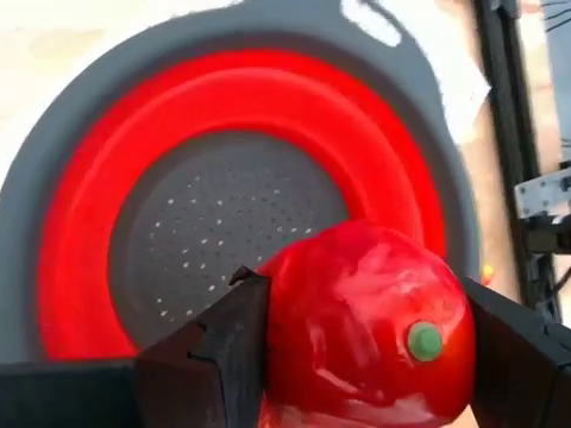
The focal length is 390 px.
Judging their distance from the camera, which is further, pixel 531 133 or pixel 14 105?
pixel 531 133

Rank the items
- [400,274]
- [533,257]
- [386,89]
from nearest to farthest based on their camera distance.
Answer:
[400,274], [386,89], [533,257]

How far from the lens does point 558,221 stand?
0.514 m

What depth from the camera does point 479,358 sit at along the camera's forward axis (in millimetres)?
80

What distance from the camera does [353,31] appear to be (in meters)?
0.158

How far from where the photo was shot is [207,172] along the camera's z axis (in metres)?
0.206

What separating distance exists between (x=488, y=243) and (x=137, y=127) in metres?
0.512

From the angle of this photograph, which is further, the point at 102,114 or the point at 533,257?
the point at 533,257

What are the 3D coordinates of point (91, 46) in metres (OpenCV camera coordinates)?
(-0.151, -0.131, 0.317)

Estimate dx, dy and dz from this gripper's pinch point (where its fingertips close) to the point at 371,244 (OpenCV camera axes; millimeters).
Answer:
(-1, -13, -23)

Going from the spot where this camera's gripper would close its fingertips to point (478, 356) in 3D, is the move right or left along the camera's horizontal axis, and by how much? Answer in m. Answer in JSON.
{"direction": "right", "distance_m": 0.022}

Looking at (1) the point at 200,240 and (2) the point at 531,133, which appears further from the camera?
(2) the point at 531,133

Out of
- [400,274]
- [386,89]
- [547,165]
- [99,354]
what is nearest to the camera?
[400,274]

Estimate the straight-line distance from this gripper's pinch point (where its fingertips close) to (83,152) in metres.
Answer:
0.096

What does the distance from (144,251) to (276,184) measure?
0.080 m

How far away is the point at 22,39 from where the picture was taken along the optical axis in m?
0.298

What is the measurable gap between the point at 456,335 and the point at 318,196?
164mm

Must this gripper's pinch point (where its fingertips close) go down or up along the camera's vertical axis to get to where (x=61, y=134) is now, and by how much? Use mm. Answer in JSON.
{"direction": "up", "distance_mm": 42}

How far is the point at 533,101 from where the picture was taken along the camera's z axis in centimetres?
57.3

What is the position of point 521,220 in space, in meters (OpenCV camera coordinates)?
(0.343, 0.010, 0.526)

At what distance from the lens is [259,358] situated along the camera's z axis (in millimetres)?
85

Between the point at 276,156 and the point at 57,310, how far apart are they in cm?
12.8

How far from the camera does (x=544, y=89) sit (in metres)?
0.588

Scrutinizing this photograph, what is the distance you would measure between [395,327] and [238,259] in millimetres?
151

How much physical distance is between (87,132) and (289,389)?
0.099 m

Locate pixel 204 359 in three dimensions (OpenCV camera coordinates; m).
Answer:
(-0.013, 0.023, 0.062)

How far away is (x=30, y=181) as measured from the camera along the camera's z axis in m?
0.111
